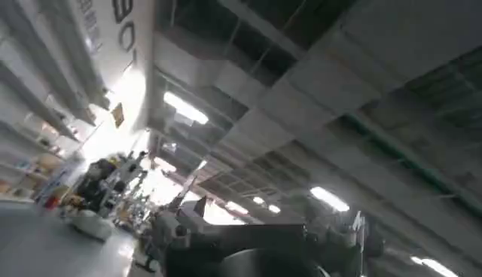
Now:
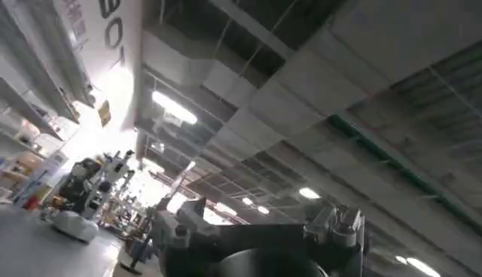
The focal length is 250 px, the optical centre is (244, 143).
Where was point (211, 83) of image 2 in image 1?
[221, 84]
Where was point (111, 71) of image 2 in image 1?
[124, 73]
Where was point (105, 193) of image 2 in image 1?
[120, 192]
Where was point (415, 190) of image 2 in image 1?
[431, 190]
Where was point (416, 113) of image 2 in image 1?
[432, 111]
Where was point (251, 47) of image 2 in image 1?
[262, 47]
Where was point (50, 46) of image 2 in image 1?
[68, 52]
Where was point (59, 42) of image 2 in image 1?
[76, 48]
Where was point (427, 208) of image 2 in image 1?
[443, 208]
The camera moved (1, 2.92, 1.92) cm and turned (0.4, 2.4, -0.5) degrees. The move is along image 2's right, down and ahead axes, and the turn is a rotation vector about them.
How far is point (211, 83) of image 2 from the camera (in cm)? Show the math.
Same point in image 1: (221, 84)
Lens distortion: small
Without the rotation = (221, 84) rotated by (-0.4, -2.4, 0.5) degrees = (211, 85)
Parallax in y = 85 - 83 = 2 px, too small to triangulate
Depth: about 513.9 cm
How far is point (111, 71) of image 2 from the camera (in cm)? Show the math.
Same point in image 1: (124, 73)
Lens distortion: small
Without the rotation = (124, 73) rotated by (-0.4, -2.4, 0.5) degrees = (112, 72)
Parallax in x = 112 - 111 = 1 px, too small to triangulate
Depth: about 428.4 cm
